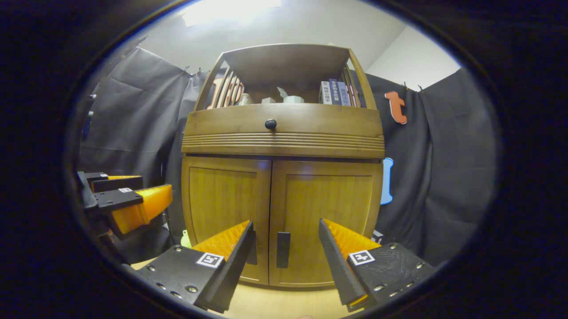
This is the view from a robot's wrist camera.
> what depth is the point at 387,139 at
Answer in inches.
28.1 in
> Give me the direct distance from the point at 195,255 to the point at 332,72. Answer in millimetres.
879 mm
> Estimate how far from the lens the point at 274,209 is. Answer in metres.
0.296 m
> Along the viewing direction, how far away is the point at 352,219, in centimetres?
28.0 cm
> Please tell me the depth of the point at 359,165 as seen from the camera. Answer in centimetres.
29.0 cm
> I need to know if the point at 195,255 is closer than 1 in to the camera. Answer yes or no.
no
